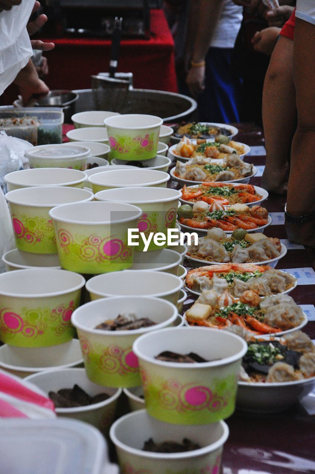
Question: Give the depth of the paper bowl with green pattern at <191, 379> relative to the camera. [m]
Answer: About 1.073 m from the camera.

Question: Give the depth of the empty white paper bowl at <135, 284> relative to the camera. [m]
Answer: About 1.273 m from the camera.

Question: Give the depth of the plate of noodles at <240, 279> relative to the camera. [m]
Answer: About 1.535 m from the camera.

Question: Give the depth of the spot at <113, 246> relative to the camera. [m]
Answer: About 1.283 m from the camera.

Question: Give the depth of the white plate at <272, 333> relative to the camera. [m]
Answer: About 1.338 m from the camera.

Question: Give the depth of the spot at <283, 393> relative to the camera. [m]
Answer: About 1.207 m from the camera.

